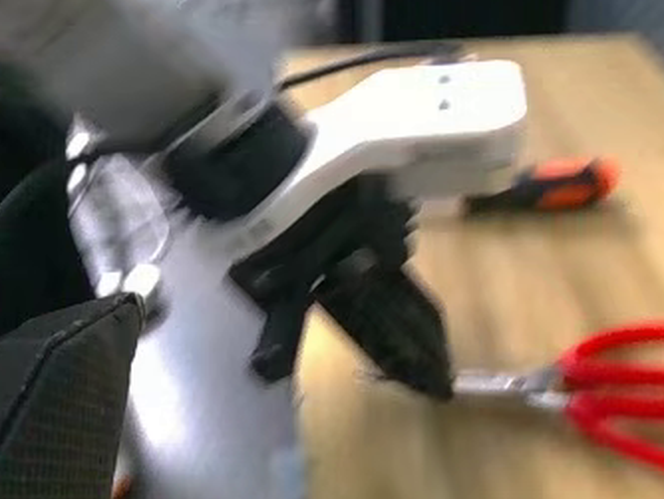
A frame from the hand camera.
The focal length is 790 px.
> From this vantage point, how far off is the spot at (72, 404)? Tell me briefly.
Estimated at 8.0 cm.
> Distance of the spot at (62, 462) from the lens? Tell me briefly.
It's 7.7 cm away.
> Please report the distance between the lens and the spot at (352, 203). Tell me briefly.
27.4 cm or so.
